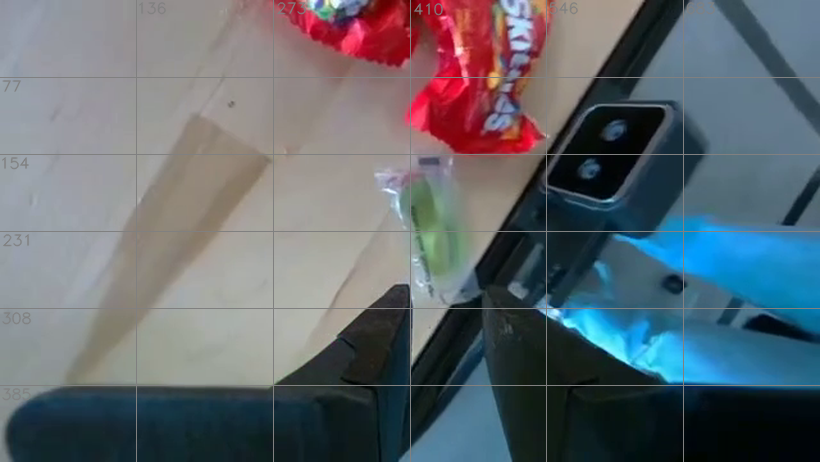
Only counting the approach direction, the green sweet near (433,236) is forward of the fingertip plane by 7.9cm.
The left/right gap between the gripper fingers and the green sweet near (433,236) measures 0.1cm to the left.
